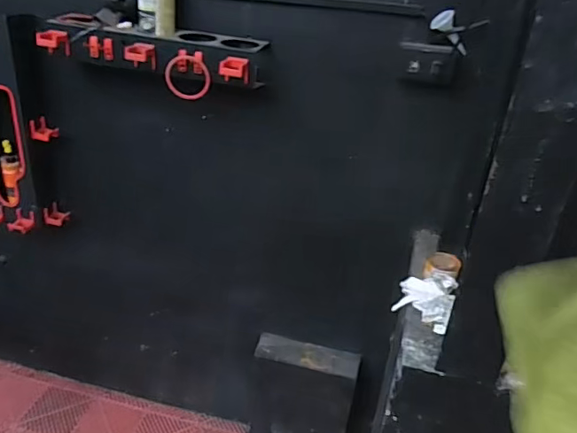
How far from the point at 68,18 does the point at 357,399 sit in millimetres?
1279

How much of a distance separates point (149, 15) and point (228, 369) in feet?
3.702

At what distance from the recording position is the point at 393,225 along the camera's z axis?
1.291 m

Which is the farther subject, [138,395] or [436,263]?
[138,395]

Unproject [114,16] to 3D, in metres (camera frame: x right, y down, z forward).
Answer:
(-0.408, -0.470, 1.164)

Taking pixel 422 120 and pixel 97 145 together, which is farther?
pixel 97 145

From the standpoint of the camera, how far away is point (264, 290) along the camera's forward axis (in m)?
1.548

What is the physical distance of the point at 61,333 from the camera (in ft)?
5.806

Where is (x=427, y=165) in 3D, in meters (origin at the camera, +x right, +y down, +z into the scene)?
(0.327, -0.121, 1.189)

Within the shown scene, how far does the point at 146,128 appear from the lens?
1440mm

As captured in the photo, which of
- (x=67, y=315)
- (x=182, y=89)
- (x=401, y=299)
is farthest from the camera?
(x=67, y=315)

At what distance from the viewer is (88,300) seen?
5.496ft

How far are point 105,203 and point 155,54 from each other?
0.541 metres

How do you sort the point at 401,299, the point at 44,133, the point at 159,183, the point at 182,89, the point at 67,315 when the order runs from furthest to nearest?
the point at 67,315 > the point at 159,183 > the point at 44,133 > the point at 182,89 > the point at 401,299

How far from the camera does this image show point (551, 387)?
48.2 cm

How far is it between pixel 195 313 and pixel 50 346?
593 millimetres

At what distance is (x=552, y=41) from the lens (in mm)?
586

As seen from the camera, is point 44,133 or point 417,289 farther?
point 44,133

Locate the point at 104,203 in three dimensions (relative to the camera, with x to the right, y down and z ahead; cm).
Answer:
(-55.8, -4.0, 150.0)

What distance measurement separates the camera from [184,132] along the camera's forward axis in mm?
1433

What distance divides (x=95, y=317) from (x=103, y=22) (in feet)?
3.269

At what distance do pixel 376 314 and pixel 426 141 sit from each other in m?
0.495

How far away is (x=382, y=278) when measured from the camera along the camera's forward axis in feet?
4.424
